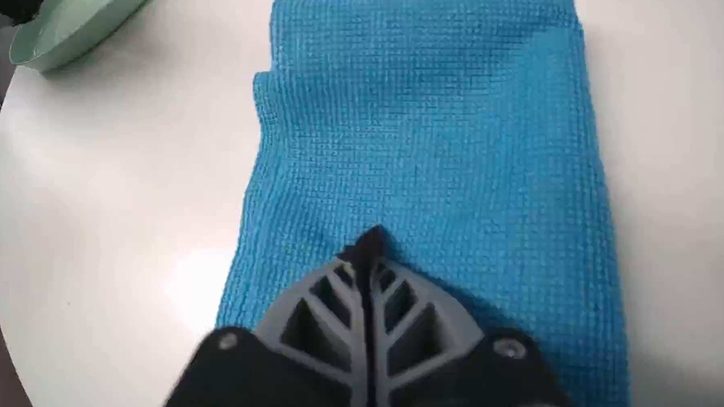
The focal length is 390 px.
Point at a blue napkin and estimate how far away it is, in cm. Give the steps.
Position in the image: (431, 118)
Edge pixels: (241, 221), (611, 221)
Apparent size = 611 - 241 = 370 px
Real size ≈ 11.7 cm
Distance = focal length × real size / apparent size = 390 × 11.7 / 370 = 12.3 cm
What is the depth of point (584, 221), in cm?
9.6
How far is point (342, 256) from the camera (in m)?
0.111
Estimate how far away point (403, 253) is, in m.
0.115
